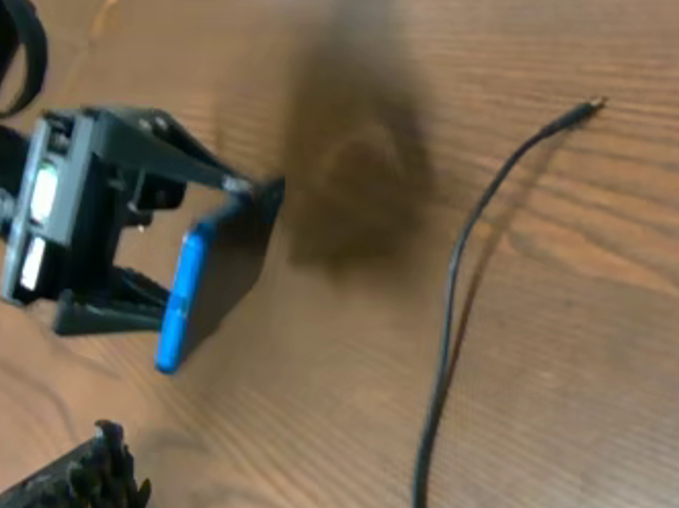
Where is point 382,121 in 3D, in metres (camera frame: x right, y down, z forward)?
(0.031, -0.091, 0.455)

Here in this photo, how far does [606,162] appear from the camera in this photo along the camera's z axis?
321 mm

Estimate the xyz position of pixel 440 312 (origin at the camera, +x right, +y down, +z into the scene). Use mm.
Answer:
(57, 32, 367)

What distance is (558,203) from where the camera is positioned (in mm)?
333

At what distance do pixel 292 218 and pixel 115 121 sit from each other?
0.182 m

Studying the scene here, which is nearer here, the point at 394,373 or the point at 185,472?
the point at 394,373

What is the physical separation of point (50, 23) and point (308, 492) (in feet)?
2.454

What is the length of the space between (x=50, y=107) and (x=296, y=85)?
1.651 feet

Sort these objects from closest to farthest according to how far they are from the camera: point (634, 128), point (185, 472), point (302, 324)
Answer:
point (634, 128) → point (302, 324) → point (185, 472)

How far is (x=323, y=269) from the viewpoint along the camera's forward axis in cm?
44.8

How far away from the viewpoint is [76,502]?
0.284 feet

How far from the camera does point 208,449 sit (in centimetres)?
47.1

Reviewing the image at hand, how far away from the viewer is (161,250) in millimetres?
608

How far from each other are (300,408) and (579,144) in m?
0.229

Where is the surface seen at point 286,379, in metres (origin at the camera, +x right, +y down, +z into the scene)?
(-0.032, 0.080, 0.438)

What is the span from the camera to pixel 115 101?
79.7 centimetres

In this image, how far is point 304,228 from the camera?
475 millimetres

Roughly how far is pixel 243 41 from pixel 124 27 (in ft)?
0.982

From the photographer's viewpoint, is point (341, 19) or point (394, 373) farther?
point (341, 19)

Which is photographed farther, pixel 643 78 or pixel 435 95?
pixel 435 95

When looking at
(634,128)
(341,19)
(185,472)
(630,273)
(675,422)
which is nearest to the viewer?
(675,422)

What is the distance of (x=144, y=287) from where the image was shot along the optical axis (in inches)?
15.67

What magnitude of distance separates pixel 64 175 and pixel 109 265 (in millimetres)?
78
